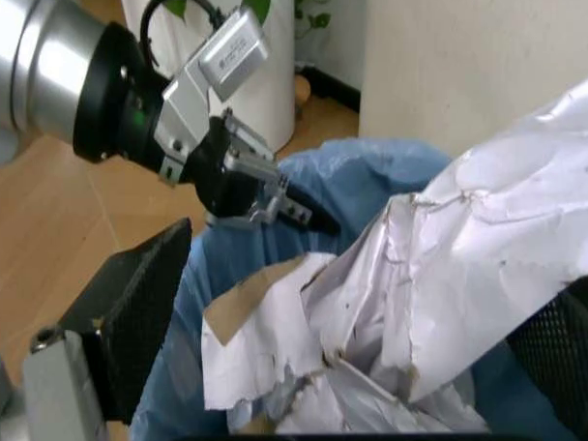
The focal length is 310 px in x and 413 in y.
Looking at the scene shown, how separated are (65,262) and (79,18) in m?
0.81

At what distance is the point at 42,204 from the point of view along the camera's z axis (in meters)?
0.95

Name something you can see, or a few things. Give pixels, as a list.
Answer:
- bin (372, 173)

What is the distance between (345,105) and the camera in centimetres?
119.2

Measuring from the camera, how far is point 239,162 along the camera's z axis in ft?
0.67

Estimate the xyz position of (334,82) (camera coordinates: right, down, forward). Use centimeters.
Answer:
(15.5, -39.5, 119.5)

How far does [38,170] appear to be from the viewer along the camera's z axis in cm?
105.1

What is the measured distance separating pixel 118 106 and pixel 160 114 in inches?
0.91

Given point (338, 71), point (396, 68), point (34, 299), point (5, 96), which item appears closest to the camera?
point (5, 96)

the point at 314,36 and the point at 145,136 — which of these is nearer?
the point at 145,136

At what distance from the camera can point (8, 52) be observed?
0.16 meters

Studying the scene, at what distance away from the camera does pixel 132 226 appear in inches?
34.14

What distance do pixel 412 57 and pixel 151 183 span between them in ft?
2.83

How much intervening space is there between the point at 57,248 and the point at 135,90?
854 mm

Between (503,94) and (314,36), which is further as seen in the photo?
(314,36)

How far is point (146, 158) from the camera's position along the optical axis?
19.6 centimetres

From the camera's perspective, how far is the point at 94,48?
0.17 m

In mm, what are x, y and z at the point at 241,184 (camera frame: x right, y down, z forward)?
(-36, -19, 213)
